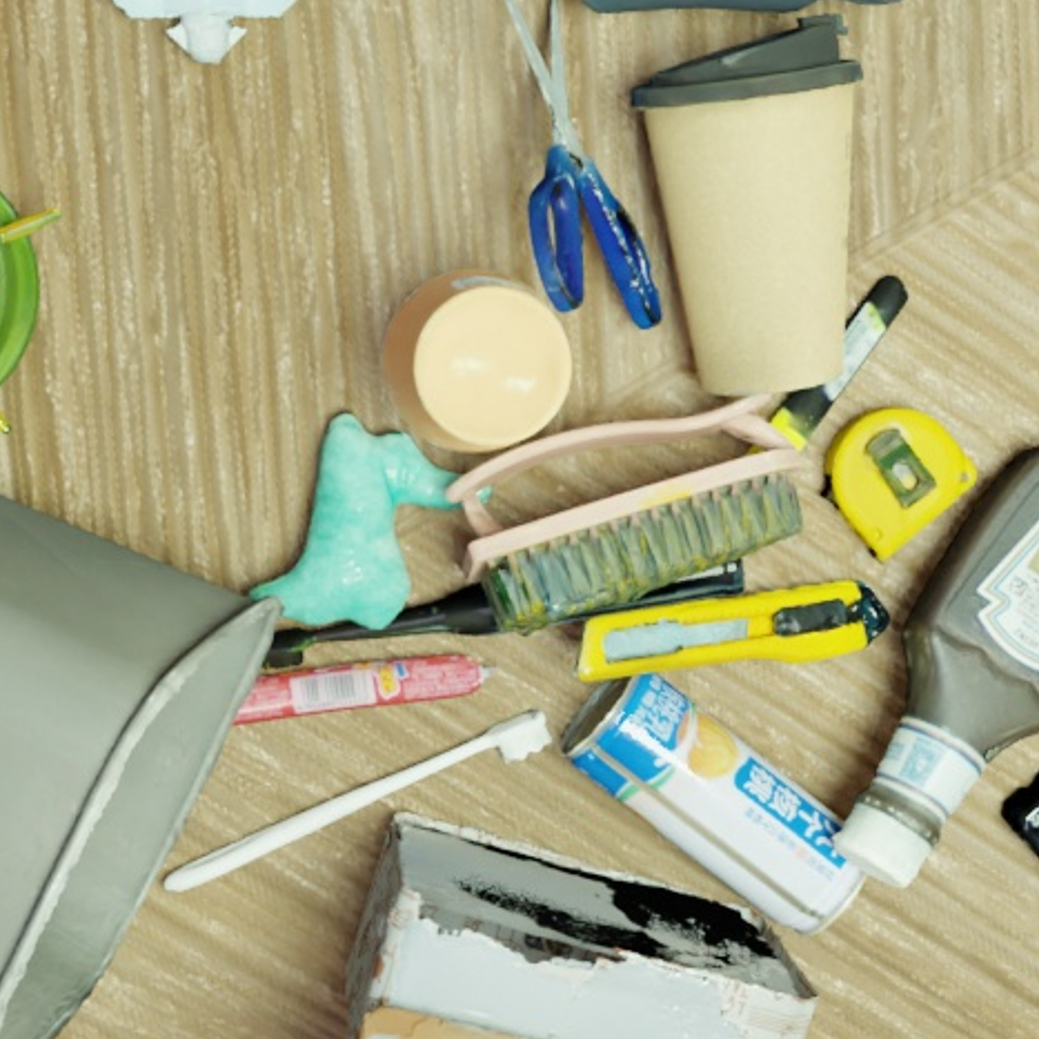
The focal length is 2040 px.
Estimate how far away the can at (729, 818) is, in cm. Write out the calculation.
Edges: (588, 698), (849, 905)
Real size across the line of sight: about 14.3 cm
Apparent size = sqrt((849 - 588)^2 + (905 - 698)^2) = 333 px
Depth = focal length * real size / apparent size = 2040 * 14.3 / 333 = 87.6 cm
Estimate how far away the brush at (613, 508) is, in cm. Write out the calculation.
Edges: (462, 564), (802, 447)
Real size across the line of sight: about 14.7 cm
Apparent size = sqrt((802 - 462)^2 + (564 - 447)^2) = 360 px
Depth = focal length * real size / apparent size = 2040 * 14.7 / 360 = 83.3 cm
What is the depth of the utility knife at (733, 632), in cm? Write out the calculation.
Edges: (579, 654), (887, 612)
Real size across the line of sight: about 13.1 cm
Apparent size = sqrt((887 - 579)^2 + (654 - 612)^2) = 311 px
Depth = focal length * real size / apparent size = 2040 * 13.1 / 311 = 85.9 cm
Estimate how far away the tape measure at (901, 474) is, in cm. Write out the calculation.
Edges: (841, 515), (947, 429)
Real size across the line of sight: about 5.8 cm
Apparent size = sqrt((947 - 841)^2 + (515 - 429)^2) = 136 px
Depth = focal length * real size / apparent size = 2040 * 5.8 / 136 = 87.0 cm
